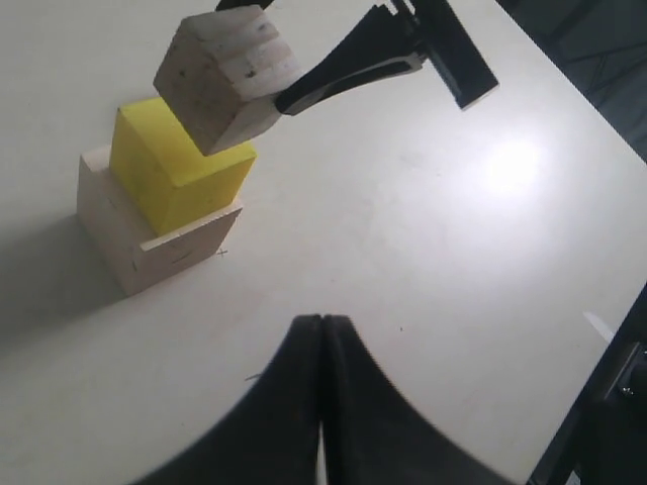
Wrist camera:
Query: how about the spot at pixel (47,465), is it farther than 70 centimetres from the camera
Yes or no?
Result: no
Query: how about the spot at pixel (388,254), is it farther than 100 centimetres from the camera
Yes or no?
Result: no
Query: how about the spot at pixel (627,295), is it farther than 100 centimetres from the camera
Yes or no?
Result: no
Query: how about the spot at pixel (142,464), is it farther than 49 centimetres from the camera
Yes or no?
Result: no
